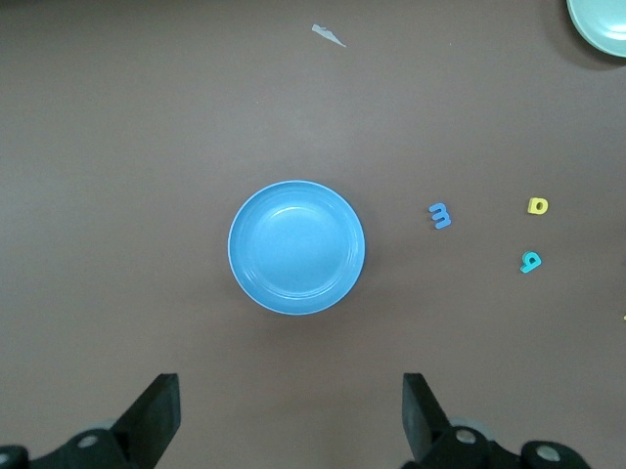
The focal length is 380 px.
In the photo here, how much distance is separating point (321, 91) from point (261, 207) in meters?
0.188

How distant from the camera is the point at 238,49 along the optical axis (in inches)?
21.01

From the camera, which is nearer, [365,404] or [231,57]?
[231,57]

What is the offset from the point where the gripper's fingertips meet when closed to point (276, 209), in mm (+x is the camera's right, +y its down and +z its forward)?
(-48, -105, 394)

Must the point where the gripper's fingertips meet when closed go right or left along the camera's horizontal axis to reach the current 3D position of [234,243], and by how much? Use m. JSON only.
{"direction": "left", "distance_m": 0.108}

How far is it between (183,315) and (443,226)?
1.374 feet

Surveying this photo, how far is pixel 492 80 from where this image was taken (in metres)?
0.543

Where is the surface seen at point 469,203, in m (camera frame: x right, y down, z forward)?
(0.229, -0.053, 0.566)

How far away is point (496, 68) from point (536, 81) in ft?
0.204

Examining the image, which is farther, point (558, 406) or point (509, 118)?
point (558, 406)

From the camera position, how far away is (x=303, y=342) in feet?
1.936

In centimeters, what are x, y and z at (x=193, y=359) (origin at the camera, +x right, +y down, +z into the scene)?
(-19.2, 18.9, 59.2)

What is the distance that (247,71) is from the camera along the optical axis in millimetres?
538

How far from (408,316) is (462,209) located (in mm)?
181

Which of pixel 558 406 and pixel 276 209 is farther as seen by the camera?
pixel 558 406

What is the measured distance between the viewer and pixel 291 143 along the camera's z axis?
1.812 ft

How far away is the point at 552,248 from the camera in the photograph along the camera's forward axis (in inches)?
22.65

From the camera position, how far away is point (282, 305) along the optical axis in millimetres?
565

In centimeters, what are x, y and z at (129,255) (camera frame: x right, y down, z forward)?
(-28.2, 2.5, 57.0)

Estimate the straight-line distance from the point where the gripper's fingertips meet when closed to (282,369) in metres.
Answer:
0.456

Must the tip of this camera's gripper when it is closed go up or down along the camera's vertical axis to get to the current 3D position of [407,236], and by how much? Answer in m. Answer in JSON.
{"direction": "up", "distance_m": 0.065}

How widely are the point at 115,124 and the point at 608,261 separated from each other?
2.523ft

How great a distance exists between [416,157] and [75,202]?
0.509 metres

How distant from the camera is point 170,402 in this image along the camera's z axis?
0.142 meters

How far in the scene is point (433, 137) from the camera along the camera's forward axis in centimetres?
55.3
